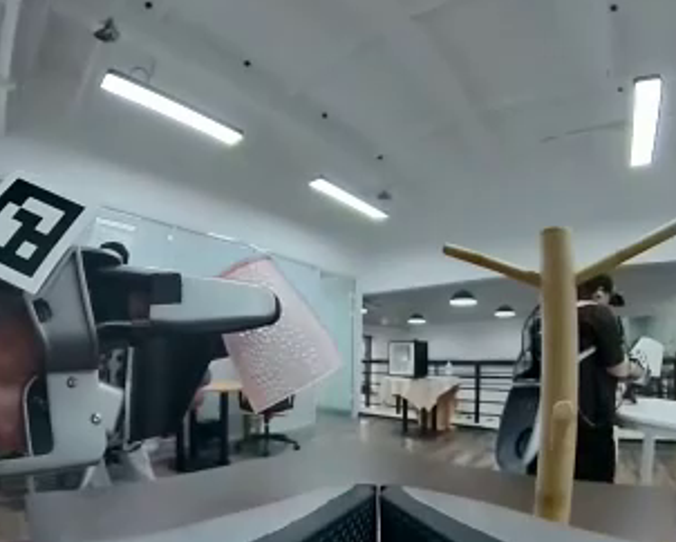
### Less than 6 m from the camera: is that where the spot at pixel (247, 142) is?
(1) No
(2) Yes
2

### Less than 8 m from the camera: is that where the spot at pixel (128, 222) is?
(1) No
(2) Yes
2

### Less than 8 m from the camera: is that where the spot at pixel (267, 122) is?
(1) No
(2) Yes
2

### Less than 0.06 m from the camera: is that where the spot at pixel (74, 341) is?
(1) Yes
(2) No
2

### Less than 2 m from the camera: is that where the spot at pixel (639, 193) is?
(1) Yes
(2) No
2

